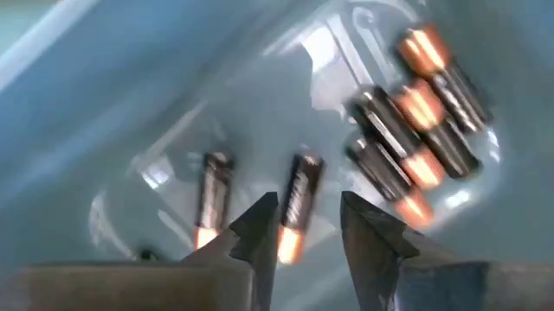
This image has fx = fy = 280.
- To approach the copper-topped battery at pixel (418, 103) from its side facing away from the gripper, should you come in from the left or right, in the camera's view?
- right
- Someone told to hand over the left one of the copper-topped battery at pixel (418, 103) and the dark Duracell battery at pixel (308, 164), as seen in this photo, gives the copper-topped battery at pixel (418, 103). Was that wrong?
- yes
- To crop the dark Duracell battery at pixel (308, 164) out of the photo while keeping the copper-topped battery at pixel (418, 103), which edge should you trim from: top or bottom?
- bottom
